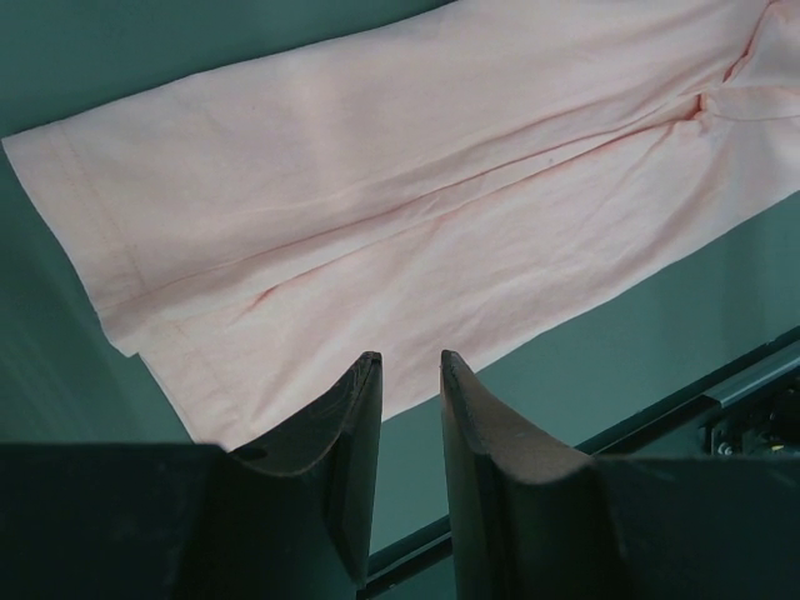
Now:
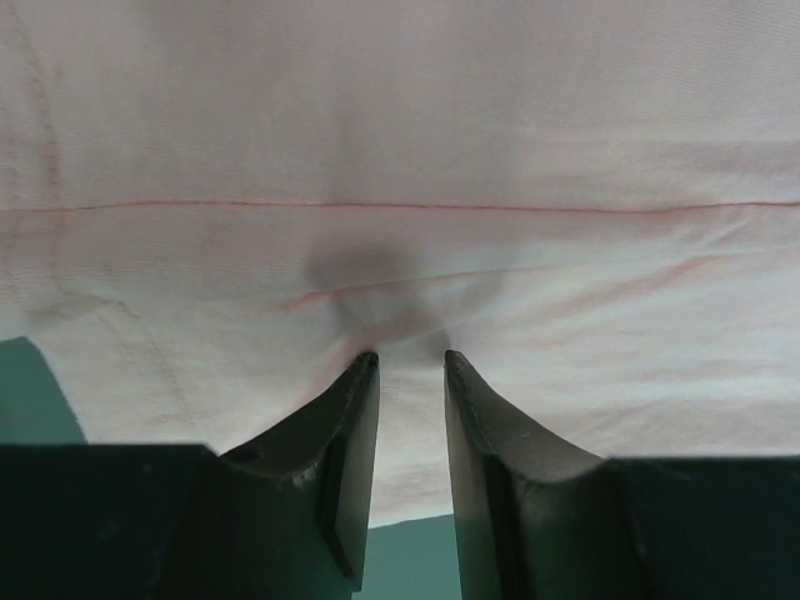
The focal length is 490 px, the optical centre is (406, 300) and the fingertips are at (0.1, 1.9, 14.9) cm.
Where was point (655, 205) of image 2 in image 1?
[391, 207]
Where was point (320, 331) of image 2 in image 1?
[273, 320]
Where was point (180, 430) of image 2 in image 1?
[223, 398]
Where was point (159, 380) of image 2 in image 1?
[206, 370]
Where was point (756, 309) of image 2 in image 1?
[491, 236]
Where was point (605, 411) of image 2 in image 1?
[452, 322]
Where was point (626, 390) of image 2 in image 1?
[457, 305]
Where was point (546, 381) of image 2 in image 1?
[405, 314]
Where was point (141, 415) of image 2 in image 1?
[202, 394]
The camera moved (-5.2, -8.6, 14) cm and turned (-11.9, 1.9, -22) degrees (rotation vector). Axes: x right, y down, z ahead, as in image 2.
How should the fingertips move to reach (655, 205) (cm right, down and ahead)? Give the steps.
Same point in image 1: (391, 207)
Lens distortion: small
Without the rotation = (391, 207) rotated by (11.9, -1.9, 22) degrees = (432, 96)
Parallax in x = 432 - 655 = -223 px
Pixels from centre = 432 - 406 = 26 px
Depth = (focal length * move right - pixels from centre * move ahead) / parallax = (490 * (-5.2) - 26 * 14) / (-223) = (-2548 - 364) / (-223) = -2912 / (-223) = 13.1 cm
Right of the camera = (x - centre x) * depth / focal length = (655 - 406) * 13.1 / 490 = 6.7 cm
Down from the camera = (y - centre y) * depth / focal length = (205 - 300) * 13.1 / 490 = -2.5 cm
From the fingertips = (right, down, depth) - fingertips = (6.7, -2.5, 13.1) - (0.1, 1.9, 14.9) = (6.6, -4.4, -1.8) cm
If I closed now, would that point be between the fingertips? no
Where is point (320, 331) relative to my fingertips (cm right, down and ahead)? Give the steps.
Same point in image 1: (273, 320)
Lens distortion: small
Without the rotation = (273, 320) rotated by (11.9, -1.9, 22) degrees = (274, 163)
Parallax in y = 163 - 331 = -168 px
Pixels from centre = 163 - 300 = -137 px
Depth = (focal length * move down - pixels from centre * move ahead) / parallax = (490 * (-8.6) - (-137) * 14) / (-168) = (-4214 - (-1918)) / (-168) = -2296 / (-168) = 13.7 cm
Right of the camera = (x - centre x) * depth / focal length = (320 - 406) * 13.7 / 490 = -2.4 cm
Down from the camera = (y - centre y) * depth / focal length = (331 - 300) * 13.7 / 490 = 0.9 cm
From the fingertips = (right, down, depth) - fingertips = (-2.4, 0.9, 13.7) - (0.1, 1.9, 14.9) = (-2.5, -1.0, -1.2) cm
If I closed now, would that point be between the fingertips? maybe
